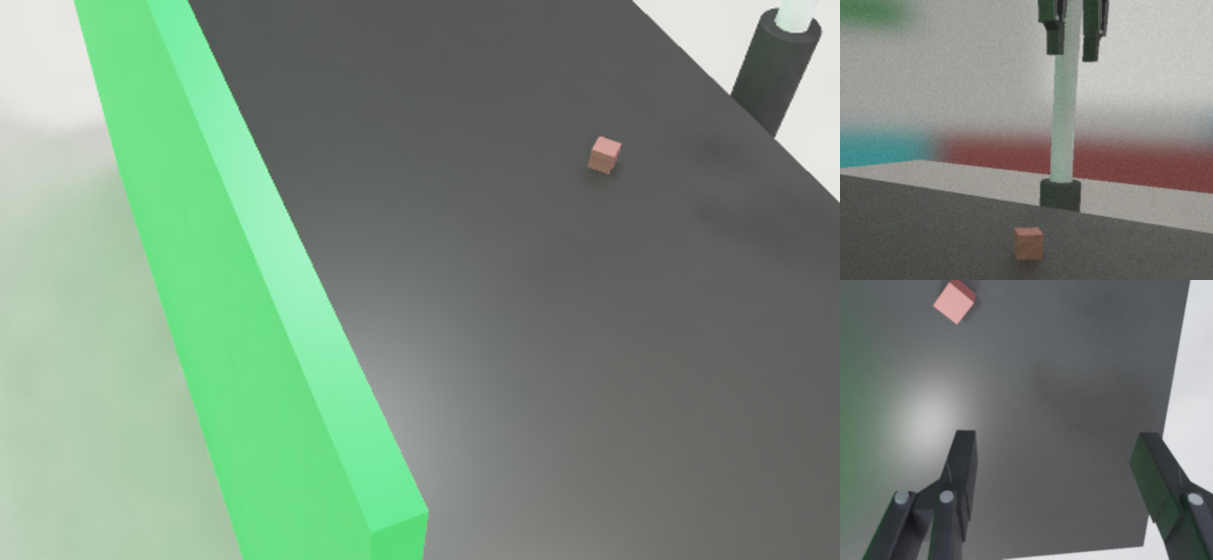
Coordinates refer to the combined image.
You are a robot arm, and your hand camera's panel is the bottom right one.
Could you work out how far sideways the hand has to go to line up with the cube? Tell me briefly.
Answer: I'd say 0.08m to the left.
